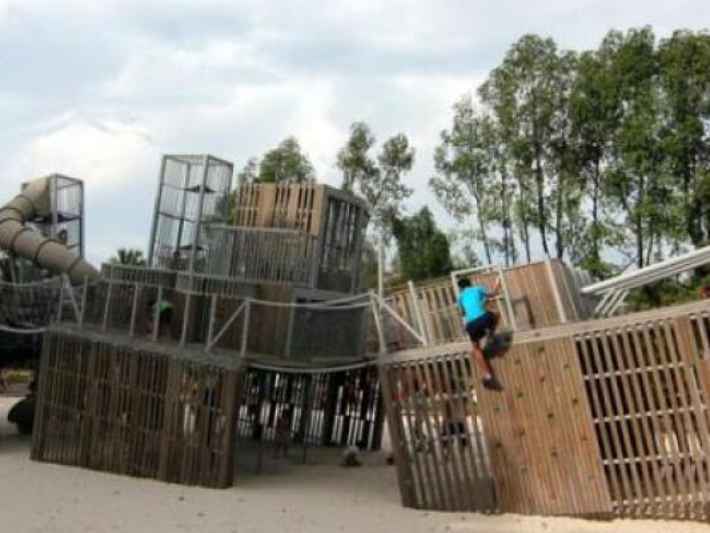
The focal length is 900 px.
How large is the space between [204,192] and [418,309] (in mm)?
5826

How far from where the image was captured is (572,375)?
1125 cm

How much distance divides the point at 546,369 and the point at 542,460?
3.81 feet

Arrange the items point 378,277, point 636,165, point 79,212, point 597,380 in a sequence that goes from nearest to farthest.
point 597,380, point 378,277, point 79,212, point 636,165

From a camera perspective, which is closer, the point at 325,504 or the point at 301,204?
the point at 325,504

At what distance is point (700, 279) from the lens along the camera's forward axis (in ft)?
82.1

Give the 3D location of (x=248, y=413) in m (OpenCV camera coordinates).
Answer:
(-2.64, 3.65, 22.36)

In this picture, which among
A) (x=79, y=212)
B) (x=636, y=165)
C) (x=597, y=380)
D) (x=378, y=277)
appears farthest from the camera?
(x=636, y=165)

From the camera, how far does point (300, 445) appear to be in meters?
20.4

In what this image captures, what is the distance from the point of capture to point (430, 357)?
496 inches

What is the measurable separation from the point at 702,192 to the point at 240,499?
17.8 metres

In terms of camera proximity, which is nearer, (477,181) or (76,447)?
(76,447)

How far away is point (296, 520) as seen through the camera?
11.4 meters

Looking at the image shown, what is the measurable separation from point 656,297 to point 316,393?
10616 millimetres

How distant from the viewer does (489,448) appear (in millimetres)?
11942

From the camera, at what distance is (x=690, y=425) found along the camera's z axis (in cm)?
1048

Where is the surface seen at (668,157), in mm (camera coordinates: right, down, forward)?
(9026, -3130, 26076)

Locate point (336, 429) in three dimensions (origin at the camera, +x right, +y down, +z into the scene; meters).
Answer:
(-0.44, 3.82, 21.12)

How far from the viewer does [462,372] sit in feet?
40.2

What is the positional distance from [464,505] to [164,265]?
7849mm

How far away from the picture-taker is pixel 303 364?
1442 cm

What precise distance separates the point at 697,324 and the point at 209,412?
7.22m

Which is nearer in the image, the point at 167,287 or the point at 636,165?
the point at 167,287
